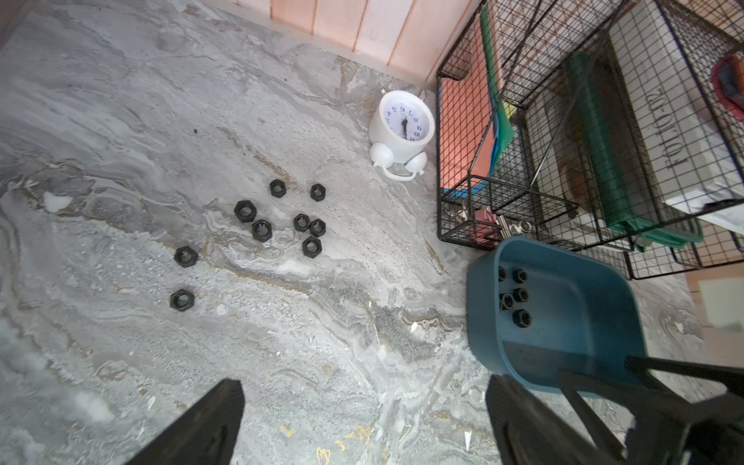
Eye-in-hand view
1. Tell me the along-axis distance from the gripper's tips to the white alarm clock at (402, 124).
The white alarm clock at (402, 124) is 33.3cm ahead.
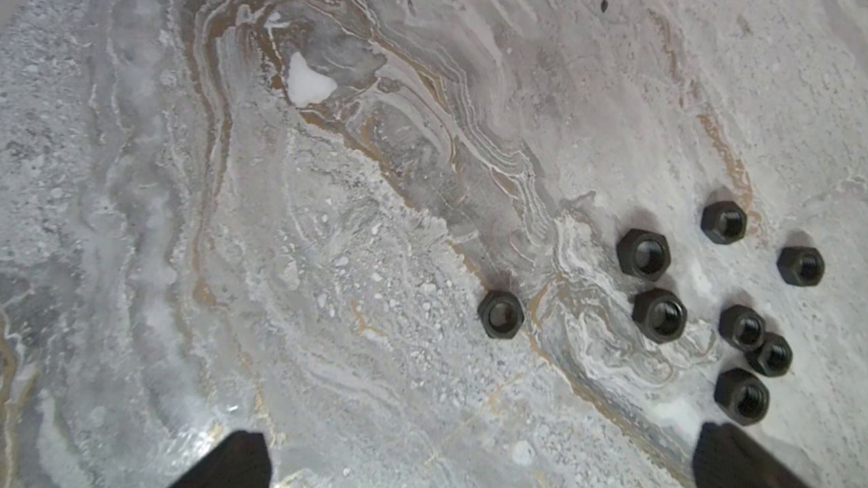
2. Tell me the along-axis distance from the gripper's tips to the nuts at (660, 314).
The nuts at (660, 314) is 10.3cm ahead.
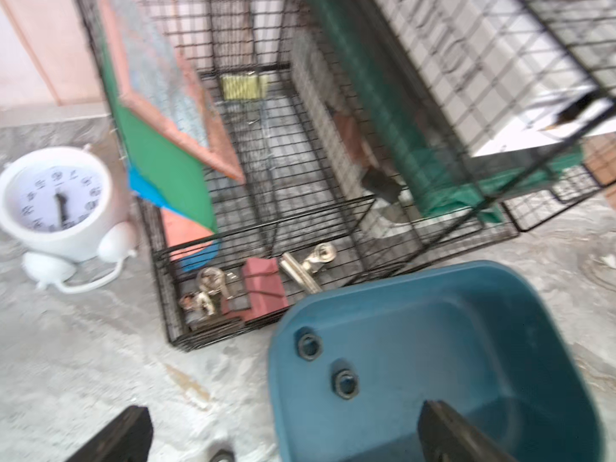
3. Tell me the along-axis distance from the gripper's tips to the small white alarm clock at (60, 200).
The small white alarm clock at (60, 200) is 16.7cm ahead.
